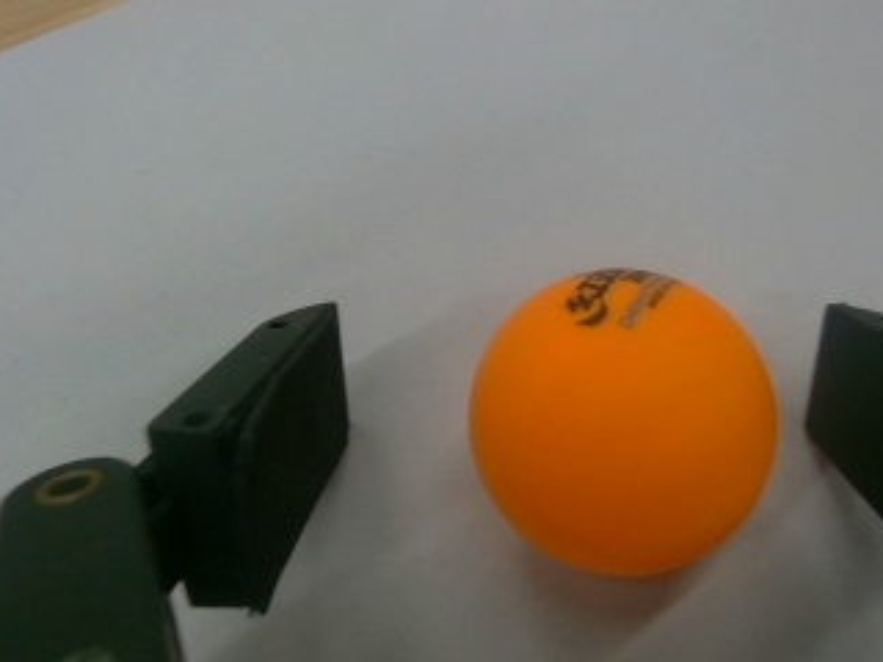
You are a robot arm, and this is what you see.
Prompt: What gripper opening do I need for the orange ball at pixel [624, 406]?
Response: 3.8 cm

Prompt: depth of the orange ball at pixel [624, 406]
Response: 6.7 cm

